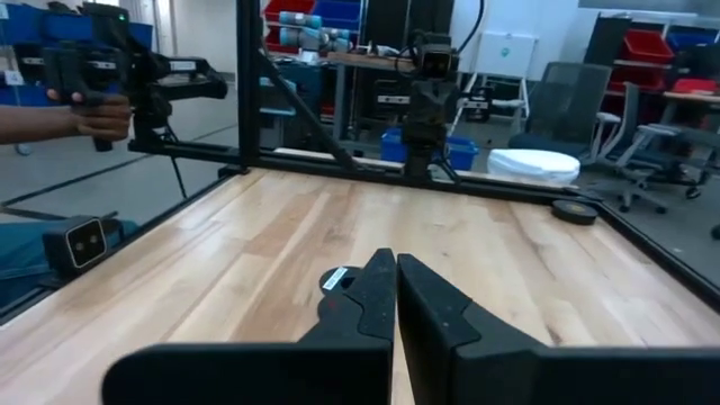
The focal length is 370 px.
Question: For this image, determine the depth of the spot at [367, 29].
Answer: 3318 millimetres

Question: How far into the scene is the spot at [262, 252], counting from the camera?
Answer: 464 millimetres

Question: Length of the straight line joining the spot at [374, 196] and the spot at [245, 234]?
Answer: 270 millimetres

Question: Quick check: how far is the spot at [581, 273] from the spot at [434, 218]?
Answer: 226 millimetres

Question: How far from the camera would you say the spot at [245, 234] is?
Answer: 503 millimetres

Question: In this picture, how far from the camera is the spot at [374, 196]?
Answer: 694 millimetres

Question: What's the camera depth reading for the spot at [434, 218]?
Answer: 619 millimetres

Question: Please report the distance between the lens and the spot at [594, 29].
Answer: 4012 millimetres

